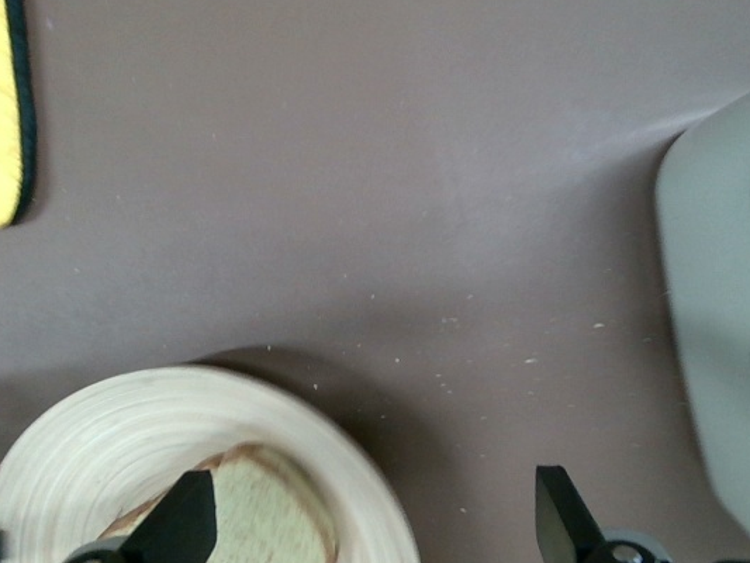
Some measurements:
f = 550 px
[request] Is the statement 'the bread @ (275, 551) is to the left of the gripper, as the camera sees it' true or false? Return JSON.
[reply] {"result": "true"}
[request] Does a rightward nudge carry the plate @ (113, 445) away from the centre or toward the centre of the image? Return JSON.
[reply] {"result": "toward the centre"}
